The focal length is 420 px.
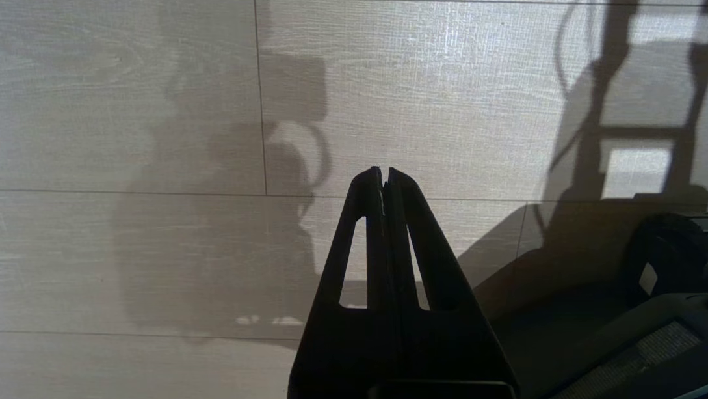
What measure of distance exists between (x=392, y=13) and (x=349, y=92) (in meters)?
0.081

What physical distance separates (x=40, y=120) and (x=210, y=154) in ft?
0.586

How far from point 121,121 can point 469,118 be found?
1.162 feet

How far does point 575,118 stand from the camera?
0.426 m

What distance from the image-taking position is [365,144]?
43.7cm

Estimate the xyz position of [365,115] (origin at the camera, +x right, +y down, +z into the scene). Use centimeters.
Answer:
(1.2, -8.5, 42.5)

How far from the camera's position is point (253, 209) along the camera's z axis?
465 mm

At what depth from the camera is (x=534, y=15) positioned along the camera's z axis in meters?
0.389

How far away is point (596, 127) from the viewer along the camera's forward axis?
1.409 ft

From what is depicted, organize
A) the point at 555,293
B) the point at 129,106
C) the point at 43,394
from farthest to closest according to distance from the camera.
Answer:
1. the point at 43,394
2. the point at 555,293
3. the point at 129,106

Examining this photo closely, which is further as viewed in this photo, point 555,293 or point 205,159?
point 555,293

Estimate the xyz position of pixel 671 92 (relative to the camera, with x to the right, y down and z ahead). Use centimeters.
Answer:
(31.0, -10.5, 41.5)

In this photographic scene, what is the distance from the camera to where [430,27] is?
39.3cm

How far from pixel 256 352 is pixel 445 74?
405 mm

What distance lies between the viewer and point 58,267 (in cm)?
49.6

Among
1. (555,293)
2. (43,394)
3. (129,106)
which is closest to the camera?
(129,106)

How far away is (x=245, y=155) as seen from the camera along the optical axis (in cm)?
44.2

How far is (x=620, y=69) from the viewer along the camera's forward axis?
1.336ft

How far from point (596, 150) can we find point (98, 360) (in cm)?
65.5

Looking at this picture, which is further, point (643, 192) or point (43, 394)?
point (43, 394)

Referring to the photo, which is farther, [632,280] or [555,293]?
[555,293]

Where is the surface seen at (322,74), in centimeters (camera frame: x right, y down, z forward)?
(-3.0, -12.2, 41.0)

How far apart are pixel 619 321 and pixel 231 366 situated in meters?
0.448
